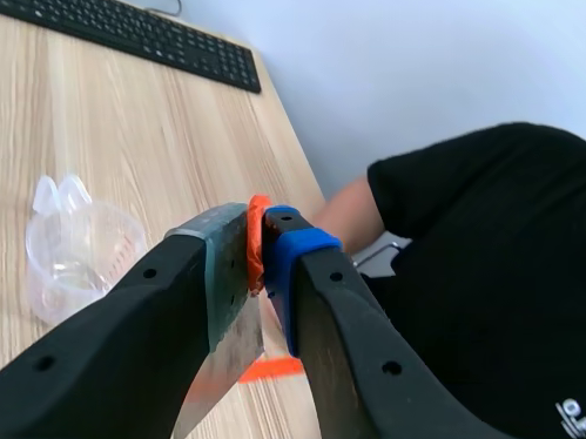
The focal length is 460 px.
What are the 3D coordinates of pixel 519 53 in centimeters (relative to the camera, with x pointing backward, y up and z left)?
(-76.1, 28.2, -38.4)

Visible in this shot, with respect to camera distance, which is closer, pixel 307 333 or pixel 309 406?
pixel 307 333

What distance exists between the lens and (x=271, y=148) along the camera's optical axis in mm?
748

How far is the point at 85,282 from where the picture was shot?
17.34 inches

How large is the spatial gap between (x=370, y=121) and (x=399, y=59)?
0.135m

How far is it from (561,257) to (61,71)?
652 mm

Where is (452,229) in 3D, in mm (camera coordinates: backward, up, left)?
(-596, -13, -208)

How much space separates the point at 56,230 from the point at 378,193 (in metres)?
0.428

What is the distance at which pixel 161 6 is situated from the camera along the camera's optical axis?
3.102ft

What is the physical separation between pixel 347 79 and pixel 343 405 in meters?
0.881

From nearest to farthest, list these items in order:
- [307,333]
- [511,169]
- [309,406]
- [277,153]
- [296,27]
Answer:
1. [307,333]
2. [309,406]
3. [511,169]
4. [277,153]
5. [296,27]

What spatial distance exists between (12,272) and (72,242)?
0.187 ft

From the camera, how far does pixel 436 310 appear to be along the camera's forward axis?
0.601 metres

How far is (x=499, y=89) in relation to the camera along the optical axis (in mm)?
803

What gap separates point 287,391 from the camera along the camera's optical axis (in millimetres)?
490

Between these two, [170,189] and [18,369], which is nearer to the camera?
[18,369]

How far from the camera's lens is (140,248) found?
40.2 cm

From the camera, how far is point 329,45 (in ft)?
2.855

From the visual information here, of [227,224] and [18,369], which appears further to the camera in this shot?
[227,224]

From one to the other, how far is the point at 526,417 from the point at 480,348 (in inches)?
3.40

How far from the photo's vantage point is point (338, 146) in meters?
0.976

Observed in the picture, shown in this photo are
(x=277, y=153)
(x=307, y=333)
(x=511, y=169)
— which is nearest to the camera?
(x=307, y=333)

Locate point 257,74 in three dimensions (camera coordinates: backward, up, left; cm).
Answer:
(-86.8, 27.5, 6.7)
